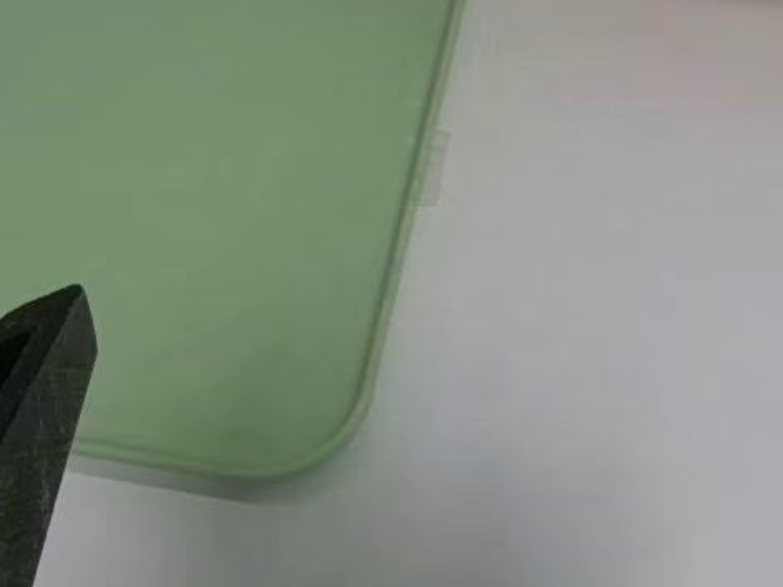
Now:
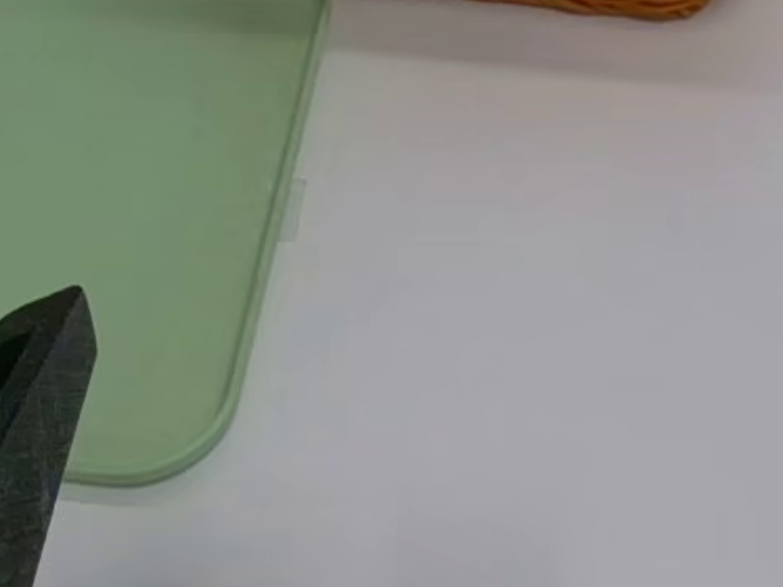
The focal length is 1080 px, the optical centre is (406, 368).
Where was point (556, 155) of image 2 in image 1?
[733, 107]
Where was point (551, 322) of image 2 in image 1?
[716, 315]
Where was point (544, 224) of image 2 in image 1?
[715, 194]
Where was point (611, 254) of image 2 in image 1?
out of view
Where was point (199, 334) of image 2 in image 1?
[333, 312]
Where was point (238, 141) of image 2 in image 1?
[377, 82]
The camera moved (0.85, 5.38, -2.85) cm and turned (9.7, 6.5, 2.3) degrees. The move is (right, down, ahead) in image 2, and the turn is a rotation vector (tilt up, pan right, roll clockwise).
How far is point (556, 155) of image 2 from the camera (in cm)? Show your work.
Match in image 1: (733, 107)
Lens distortion: small
With the camera's turn undone = (733, 107) rotated by (-9.7, -6.5, -2.3) degrees = (590, 289)
Parallax in y = 289 - 155 = 134 px
Pixels from centre = 289 - 368 = -79 px
Depth = (focal length * move down - pixels from centre * move ahead) / parallax = (1080 * 5.38 - (-79) * (-2.85)) / 134 = (5810.4 - 225.15) / 134 = 5585.25 / 134 = 41.7 cm
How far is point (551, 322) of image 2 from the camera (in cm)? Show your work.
Match in image 1: (716, 315)
Lens distortion: small
With the camera's turn undone = (716, 315) rotated by (-9.7, -6.5, -2.3) degrees = (589, 488)
Parallax in y = 488 - 322 = 166 px
Pixels from centre = 488 - 368 = 120 px
Depth = (focal length * move down - pixels from centre * move ahead) / parallax = (1080 * 5.38 - 120 * (-2.85)) / 166 = (5810.4 - (-342)) / 166 = 6152.4 / 166 = 37.1 cm
